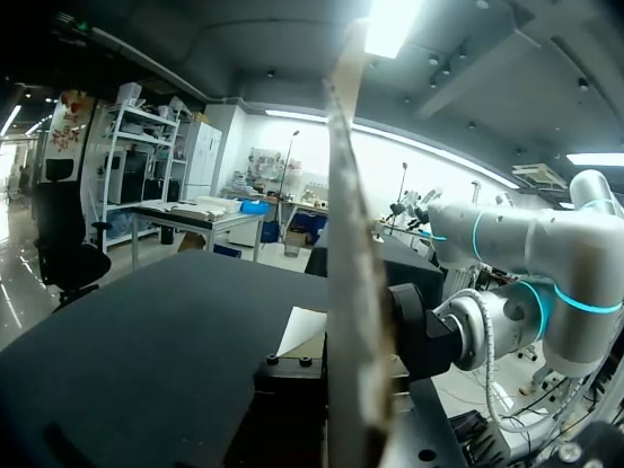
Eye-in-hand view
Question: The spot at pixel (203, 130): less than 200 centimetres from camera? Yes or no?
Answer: no

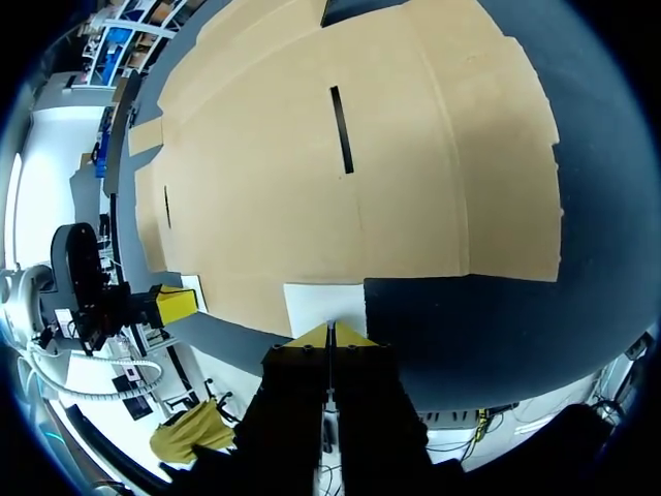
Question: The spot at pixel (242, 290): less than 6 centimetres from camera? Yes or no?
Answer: no

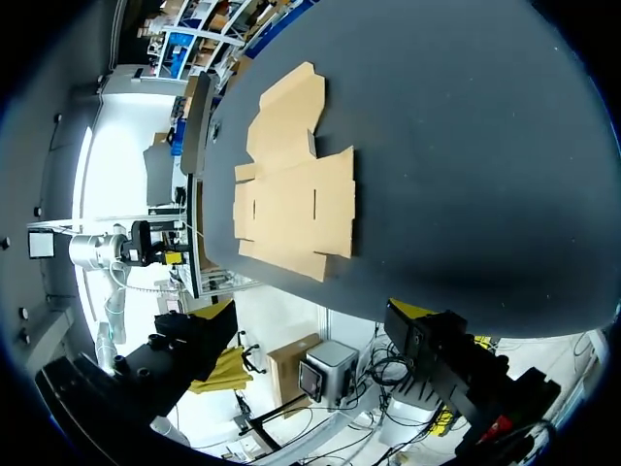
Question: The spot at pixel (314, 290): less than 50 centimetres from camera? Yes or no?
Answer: yes

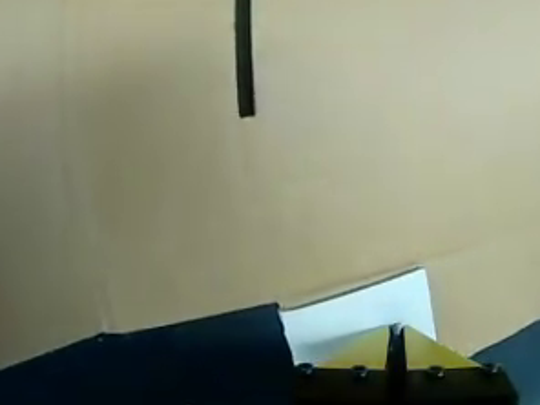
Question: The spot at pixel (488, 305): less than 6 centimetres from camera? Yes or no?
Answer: no

